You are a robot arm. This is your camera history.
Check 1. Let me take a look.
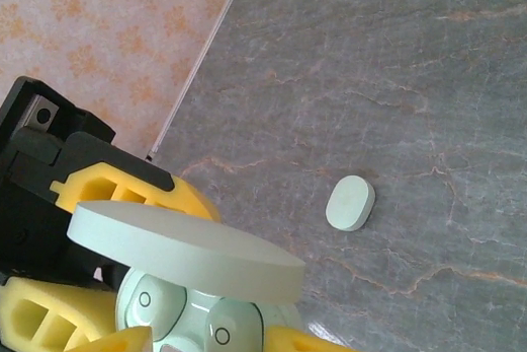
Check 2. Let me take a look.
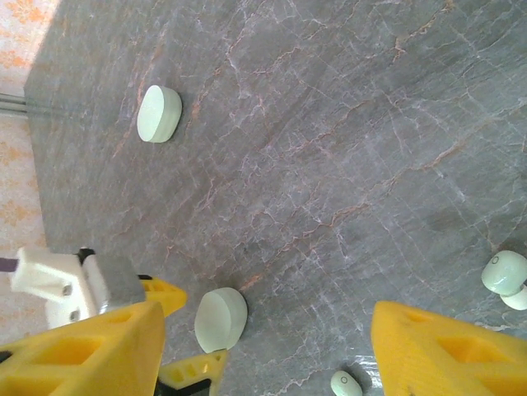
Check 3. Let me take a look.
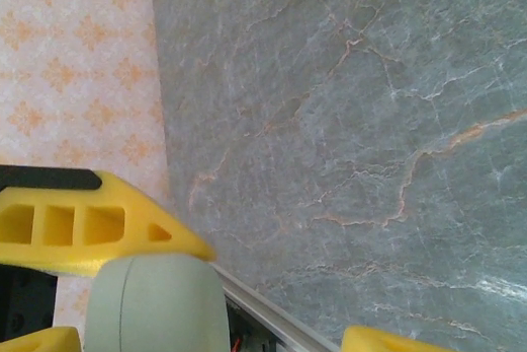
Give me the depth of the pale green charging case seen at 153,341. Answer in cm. 8.2
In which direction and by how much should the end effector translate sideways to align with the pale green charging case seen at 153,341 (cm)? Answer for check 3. left: 1.2
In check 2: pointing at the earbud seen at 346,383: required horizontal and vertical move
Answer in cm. right: 5.2, down: 12.9
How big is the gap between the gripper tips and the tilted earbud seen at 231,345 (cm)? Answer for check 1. 0.5
